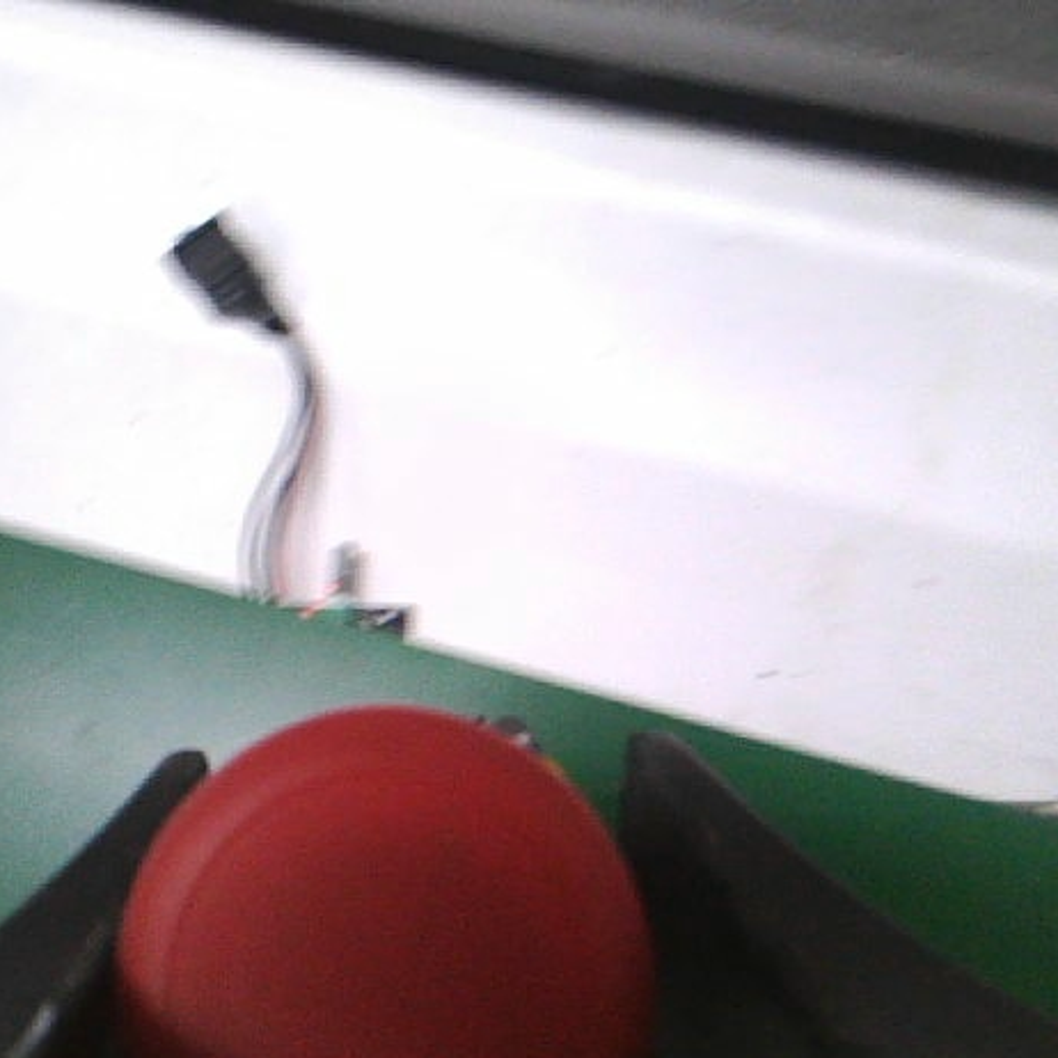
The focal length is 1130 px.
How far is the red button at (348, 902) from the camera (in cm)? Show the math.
True size ≈ 3.6 cm
Opposite edges: (127, 902), (640, 902)
Size in the image = 640 − 127 = 513 px
Distance = focal length × true size ÷ size in the image = 1130 × 3.6 ÷ 513 = 7.9 cm
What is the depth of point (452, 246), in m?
0.339
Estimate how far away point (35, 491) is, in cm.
32.6
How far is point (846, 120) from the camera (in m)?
0.335
